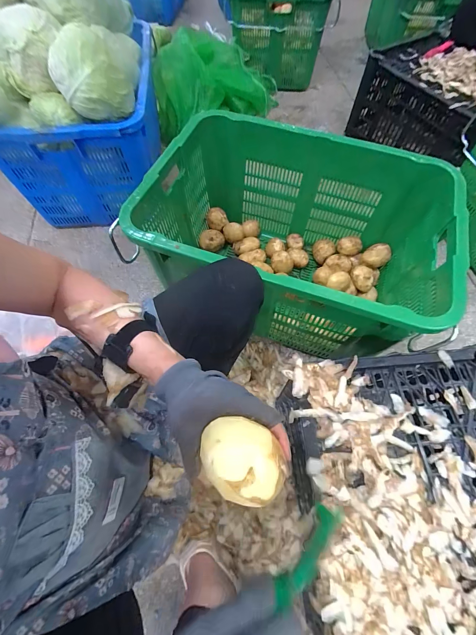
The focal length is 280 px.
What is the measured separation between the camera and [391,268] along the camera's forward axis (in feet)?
2.891

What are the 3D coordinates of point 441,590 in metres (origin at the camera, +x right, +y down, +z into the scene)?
(0.269, 0.360, 0.375)

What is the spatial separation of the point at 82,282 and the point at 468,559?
0.637 m

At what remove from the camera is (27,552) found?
0.273 metres

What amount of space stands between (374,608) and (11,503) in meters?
0.448

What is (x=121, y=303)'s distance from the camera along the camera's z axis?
13.61 inches

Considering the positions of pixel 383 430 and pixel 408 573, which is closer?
pixel 408 573

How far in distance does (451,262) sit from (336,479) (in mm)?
457

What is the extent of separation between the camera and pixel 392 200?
0.794 metres

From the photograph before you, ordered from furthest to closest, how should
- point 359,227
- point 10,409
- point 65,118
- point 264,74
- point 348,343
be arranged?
point 264,74 → point 359,227 → point 65,118 → point 348,343 → point 10,409

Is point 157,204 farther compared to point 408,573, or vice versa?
point 157,204

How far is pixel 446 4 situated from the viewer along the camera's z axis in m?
1.522

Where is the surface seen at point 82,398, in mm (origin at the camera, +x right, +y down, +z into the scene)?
(-221, 115, 405)

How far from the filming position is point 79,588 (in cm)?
32.0

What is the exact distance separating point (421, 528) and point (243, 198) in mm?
945

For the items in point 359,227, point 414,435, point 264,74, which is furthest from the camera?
point 264,74

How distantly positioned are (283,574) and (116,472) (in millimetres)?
257

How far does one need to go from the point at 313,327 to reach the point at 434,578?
16.96 inches

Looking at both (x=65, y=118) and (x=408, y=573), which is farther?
(x=65, y=118)

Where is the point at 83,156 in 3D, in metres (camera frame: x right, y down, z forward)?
(-0.438, -0.458, 0.807)

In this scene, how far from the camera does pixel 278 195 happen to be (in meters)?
0.922

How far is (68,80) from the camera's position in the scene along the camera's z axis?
669mm

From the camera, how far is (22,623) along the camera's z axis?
0.289m
